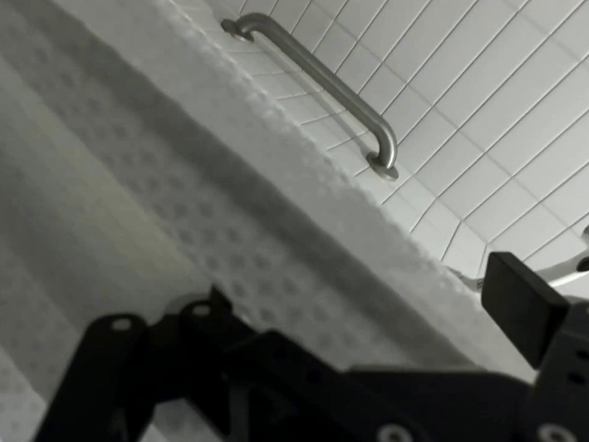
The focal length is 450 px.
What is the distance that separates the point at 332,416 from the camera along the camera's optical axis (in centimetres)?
7.3

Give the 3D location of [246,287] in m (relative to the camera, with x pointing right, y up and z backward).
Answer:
(-0.014, -0.019, -0.128)

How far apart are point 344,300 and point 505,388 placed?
0.151 feet

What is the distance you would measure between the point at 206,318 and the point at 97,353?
0.026m

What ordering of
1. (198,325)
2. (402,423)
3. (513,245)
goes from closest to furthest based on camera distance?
(402,423), (198,325), (513,245)

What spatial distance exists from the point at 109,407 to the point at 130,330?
24 millimetres

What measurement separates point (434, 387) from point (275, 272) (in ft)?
0.170

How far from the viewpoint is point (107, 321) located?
0.345 feet

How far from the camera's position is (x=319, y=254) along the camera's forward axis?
127mm

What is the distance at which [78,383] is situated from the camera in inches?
3.43

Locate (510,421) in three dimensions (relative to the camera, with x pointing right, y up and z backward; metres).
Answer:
(0.039, -0.037, -0.083)

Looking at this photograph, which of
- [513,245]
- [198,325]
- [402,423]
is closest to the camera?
[402,423]

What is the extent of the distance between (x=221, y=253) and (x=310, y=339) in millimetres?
35

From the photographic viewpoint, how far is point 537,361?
132 mm

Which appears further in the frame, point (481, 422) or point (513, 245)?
point (513, 245)

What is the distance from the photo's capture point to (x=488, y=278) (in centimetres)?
16.2

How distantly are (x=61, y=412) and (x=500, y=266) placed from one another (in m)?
0.134

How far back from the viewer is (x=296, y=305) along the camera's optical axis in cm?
12.6

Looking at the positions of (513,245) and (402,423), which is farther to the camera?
(513,245)

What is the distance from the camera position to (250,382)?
90 millimetres

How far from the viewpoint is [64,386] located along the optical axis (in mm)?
86

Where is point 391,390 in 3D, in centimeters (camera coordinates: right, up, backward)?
(1.9, -3.4, -9.1)
